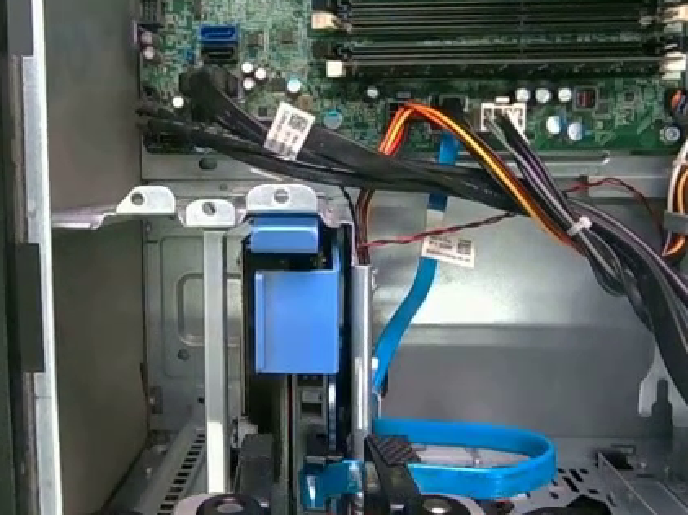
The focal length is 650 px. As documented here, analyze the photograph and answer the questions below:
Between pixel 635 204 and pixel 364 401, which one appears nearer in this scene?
pixel 364 401

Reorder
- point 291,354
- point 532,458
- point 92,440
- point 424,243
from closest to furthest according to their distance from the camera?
point 291,354 < point 532,458 < point 92,440 < point 424,243

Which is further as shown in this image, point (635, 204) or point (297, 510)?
point (635, 204)

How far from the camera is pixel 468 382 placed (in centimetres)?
33.2

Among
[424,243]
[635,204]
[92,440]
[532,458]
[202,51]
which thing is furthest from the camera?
[635,204]

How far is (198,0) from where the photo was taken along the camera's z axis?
0.284m

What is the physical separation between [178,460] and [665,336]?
0.199 meters

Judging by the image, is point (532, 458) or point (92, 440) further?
point (92, 440)

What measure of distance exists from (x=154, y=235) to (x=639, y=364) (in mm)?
247

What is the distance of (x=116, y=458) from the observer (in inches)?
10.30

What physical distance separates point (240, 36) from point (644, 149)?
0.190 m

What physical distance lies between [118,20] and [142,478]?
0.194 metres

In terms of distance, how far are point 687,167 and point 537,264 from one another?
77 millimetres

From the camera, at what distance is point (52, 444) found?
0.157 meters

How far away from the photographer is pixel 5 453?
0.150 m

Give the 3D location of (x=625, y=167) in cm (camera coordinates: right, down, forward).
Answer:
(12.9, -4.2, 30.8)

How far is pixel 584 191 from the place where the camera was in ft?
1.016

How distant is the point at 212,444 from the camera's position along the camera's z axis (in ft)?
0.563

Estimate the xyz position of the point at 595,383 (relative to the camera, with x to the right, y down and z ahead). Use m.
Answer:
(0.123, 0.061, 0.333)

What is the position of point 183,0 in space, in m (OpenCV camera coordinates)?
(-0.074, -0.119, 0.285)

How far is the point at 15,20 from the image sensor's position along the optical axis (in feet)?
0.461

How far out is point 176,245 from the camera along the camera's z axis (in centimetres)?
31.6

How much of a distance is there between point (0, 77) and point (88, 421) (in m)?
0.138
